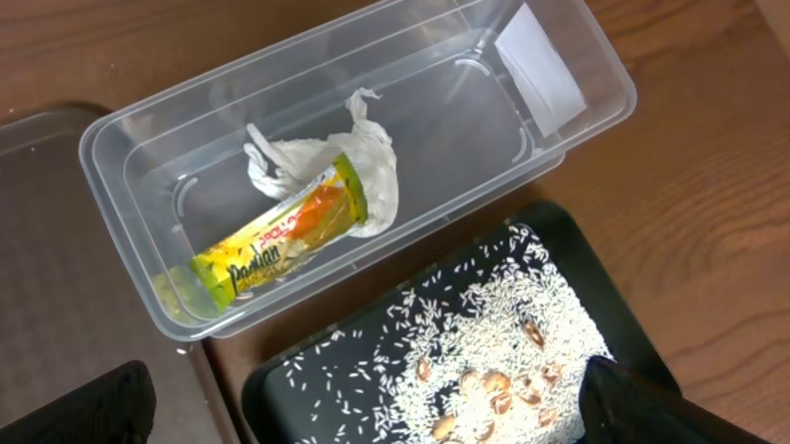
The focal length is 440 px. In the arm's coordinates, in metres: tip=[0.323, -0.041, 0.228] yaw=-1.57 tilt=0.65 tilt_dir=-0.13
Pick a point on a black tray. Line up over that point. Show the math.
Black tray: at (274, 408)
Going straight down, the gripper lands at: (329, 352)
Offset right in the image ≈ -0.040 m
Offset up in the image ≈ -0.040 m
Image right, in the arm's axes = (cos(yaw), sin(yaw)) = (cos(-1.57), sin(-1.57)) = (0.001, -1.000)
Image up, in the arm's axes = (-sin(yaw), cos(yaw)) = (1.000, 0.001)
Move = offset right × image right + offset up × image up = -0.040 × (0.001, -1.000) + (-0.040) × (1.000, 0.001) = (-0.040, 0.040) m
Target = tip + move = (0.323, -0.041) + (-0.040, 0.040) = (0.283, -0.001) m
Distance to move = √((-0.040)² + 0.040²) = 0.057 m
Lined up already (within 0.02 m)? 0.057 ≥ 0.02, so no
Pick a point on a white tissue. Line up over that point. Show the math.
White tissue: at (301, 155)
Going straight down, the gripper lands at: (329, 352)
Offset right in the image ≈ -0.025 m
Offset up in the image ≈ 0.141 m
Image right, in the arm's axes = (cos(yaw), sin(yaw)) = (cos(-1.57), sin(-1.57)) = (0.001, -1.000)
Image up, in the arm's axes = (-sin(yaw), cos(yaw)) = (1.000, 0.001)
Move = offset right × image right + offset up × image up = -0.025 × (0.001, -1.000) + 0.141 × (1.000, 0.001) = (0.141, 0.025) m
Target = tip + move = (0.323, -0.041) + (0.141, 0.025) = (0.464, -0.016) m
Distance to move = √(0.141² + 0.025²) = 0.143 m
Lined up already (within 0.02 m)? 0.143 ≥ 0.02, so no
